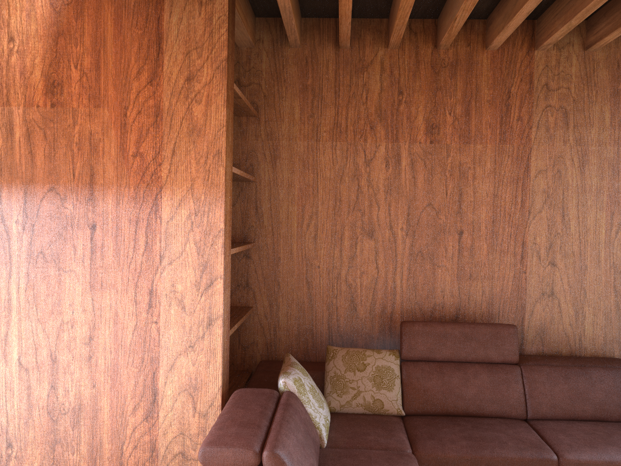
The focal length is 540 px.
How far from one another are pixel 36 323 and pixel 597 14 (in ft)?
10.6

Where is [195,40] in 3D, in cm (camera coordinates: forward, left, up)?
(229, 53, 83)

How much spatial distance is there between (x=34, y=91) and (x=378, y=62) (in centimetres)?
179

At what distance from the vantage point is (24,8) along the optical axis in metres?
2.32

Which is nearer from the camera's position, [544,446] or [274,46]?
[544,446]

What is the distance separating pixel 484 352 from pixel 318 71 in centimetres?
183

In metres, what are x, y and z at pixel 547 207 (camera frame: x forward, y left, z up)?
(3.09, -1.31, 0.17)

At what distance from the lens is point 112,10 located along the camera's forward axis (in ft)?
7.55

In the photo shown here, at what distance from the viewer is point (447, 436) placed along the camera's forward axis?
8.16ft

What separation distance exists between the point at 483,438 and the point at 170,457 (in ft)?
4.64

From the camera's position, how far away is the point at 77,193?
2.33 meters

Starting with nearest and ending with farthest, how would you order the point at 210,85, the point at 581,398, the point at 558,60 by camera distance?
the point at 210,85, the point at 581,398, the point at 558,60

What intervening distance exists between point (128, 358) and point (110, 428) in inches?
12.5

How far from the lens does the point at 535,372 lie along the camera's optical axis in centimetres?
283

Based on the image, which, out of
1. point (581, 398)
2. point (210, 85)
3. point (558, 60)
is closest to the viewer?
point (210, 85)

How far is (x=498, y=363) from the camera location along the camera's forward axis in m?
2.89

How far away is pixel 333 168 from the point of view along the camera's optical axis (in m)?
3.13

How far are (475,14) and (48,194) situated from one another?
7.87ft

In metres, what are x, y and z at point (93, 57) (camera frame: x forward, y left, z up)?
(2.31, 0.97, 0.77)

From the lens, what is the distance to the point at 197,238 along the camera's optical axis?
2.32 m

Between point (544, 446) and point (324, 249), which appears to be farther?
point (324, 249)

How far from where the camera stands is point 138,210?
7.63 feet

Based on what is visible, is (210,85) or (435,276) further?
(435,276)
